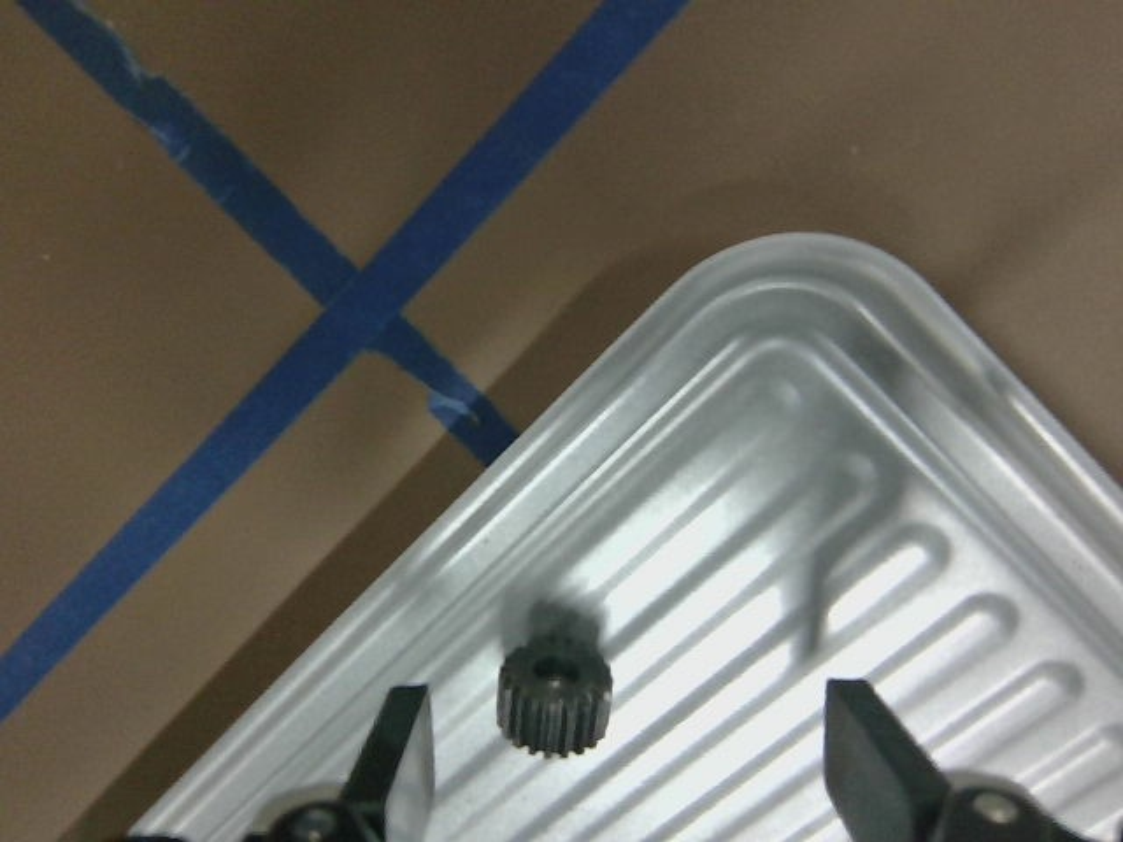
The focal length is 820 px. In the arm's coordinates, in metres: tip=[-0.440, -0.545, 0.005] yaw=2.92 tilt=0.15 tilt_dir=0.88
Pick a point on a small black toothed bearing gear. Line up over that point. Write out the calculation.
Small black toothed bearing gear: at (555, 679)
Spot straight below the gripper: (625, 698)
Gap right in the picture ≈ -0.014 m
Gap up in the picture ≈ 0.010 m
Picture right, in the arm's axes = (cos(yaw), sin(yaw)) = (cos(2.92), sin(2.92)) = (-0.976, 0.220)
Picture up, in the arm's axes = (-sin(yaw), cos(yaw)) = (-0.220, -0.976)
Move = gap right × picture right + gap up × picture up = -0.014 × (-0.976, 0.220) + 0.010 × (-0.220, -0.976) = (0.011, -0.013) m
Target = tip + move = (-0.440, -0.545) + (0.011, -0.013) = (-0.429, -0.558) m
Distance to move = √(0.011² + (-0.013)²) = 0.017 m
Lined up to begin with (within 0.02 m)? 0.017 < 0.02, so yes
